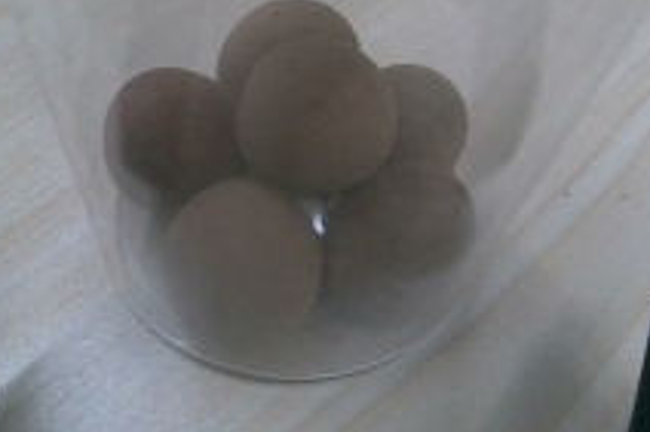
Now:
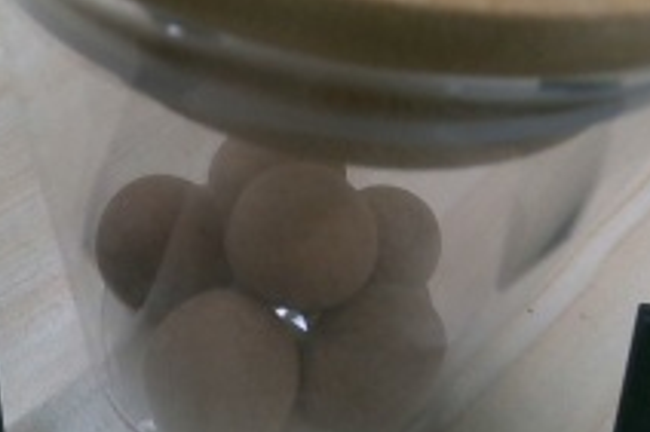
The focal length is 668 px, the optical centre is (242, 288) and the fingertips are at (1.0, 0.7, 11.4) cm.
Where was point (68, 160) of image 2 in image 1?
[70, 66]
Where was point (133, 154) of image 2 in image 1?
[137, 51]
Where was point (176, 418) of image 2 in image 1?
[197, 319]
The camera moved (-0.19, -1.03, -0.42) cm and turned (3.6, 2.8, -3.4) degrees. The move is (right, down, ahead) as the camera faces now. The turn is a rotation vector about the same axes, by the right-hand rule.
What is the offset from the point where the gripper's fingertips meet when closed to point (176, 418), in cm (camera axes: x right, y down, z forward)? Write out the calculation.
In image 1: (197, 319)
Lens distortion: small
With the camera's turn undone = (197, 319) rotated by (-3.6, -2.8, 3.4) degrees = (161, 358)
Disparity in y = 358 − 418 = -60 px
Pixels from centre = 358 − 288 = 70 px
Depth = (focal length × move down − pixels from centre × move ahead) ÷ disparity = (668 × (-1.03) − 70 × (-0.42)) ÷ (-60) = (-688.04 − (-29.4)) ÷ (-60) = -658.64 ÷ (-60) = 11.0 cm
Right of the camera = (x − centre x) × depth ÷ focal length = (176 − 242) × 11.0 ÷ 668 = -1.1 cm
Down from the camera = (y − centre y) × depth ÷ focal length = (418 − 288) × 11.0 ÷ 668 = 2.1 cm
From the fingertips = (right, down, depth) − fingertips = (-1.1, 2.1, 11.0) − (1.0, 0.7, 11.4) = (-2.1, 1.4, -0.4) cm
Between the fingers? maybe
